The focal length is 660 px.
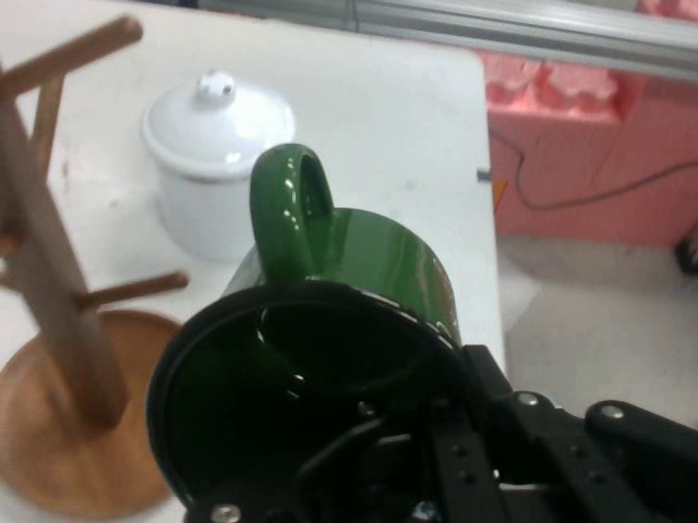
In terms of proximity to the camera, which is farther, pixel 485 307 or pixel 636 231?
pixel 636 231

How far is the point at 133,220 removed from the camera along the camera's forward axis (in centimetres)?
56.3

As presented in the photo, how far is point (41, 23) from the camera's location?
72.4 centimetres

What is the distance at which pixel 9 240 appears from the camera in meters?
0.267

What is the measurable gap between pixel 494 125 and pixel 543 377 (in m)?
0.504

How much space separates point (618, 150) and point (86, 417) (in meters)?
1.049

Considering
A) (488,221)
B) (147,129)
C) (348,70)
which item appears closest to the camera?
(147,129)

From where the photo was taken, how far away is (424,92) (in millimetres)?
718

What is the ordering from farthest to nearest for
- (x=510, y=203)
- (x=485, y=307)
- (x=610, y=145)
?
(x=510, y=203)
(x=610, y=145)
(x=485, y=307)

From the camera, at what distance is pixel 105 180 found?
0.588m

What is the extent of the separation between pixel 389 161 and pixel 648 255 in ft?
3.594

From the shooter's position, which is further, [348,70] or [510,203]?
[510,203]

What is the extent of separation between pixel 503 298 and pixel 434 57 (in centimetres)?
75.1

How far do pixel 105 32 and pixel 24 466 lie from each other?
0.324m

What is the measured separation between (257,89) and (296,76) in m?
0.225

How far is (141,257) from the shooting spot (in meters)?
0.539

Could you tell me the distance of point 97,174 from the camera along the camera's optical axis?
592 mm

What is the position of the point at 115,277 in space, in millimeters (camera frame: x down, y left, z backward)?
(13, 186, -525)

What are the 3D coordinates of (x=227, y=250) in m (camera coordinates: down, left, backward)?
(-0.009, 0.100, -0.536)

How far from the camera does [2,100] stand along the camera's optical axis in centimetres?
21.9

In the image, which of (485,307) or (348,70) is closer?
(485,307)

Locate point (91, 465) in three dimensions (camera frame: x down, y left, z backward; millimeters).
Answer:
(130, 164, -422)

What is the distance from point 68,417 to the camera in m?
0.440
